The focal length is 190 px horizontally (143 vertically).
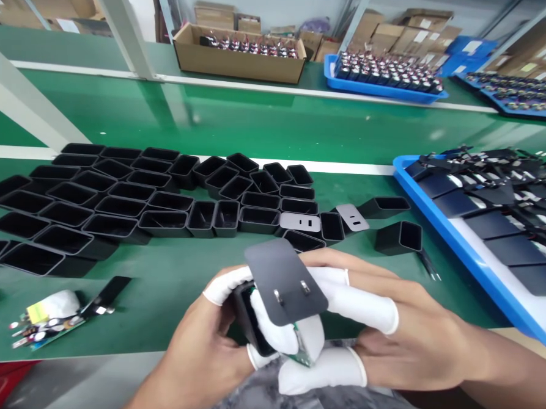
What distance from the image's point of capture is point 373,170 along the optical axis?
1.448ft

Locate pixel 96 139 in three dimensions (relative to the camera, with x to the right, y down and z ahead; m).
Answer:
(-0.363, -0.176, 0.372)

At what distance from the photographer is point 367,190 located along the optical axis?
39.8 centimetres

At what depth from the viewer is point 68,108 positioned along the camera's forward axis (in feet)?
1.214

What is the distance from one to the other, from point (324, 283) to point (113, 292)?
0.258 m

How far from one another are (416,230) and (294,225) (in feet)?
0.601

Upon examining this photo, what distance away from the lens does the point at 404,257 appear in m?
0.317

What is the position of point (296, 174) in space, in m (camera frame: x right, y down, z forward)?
(0.040, -0.069, 0.331)

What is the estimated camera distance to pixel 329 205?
1.170 ft

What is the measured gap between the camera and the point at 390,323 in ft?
0.299

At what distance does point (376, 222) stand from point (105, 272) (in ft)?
1.402

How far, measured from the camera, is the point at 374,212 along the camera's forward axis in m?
0.356

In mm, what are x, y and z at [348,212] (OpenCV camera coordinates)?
(111, 17, 289)

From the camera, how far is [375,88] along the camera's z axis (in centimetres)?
66.3

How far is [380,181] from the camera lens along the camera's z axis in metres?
0.425
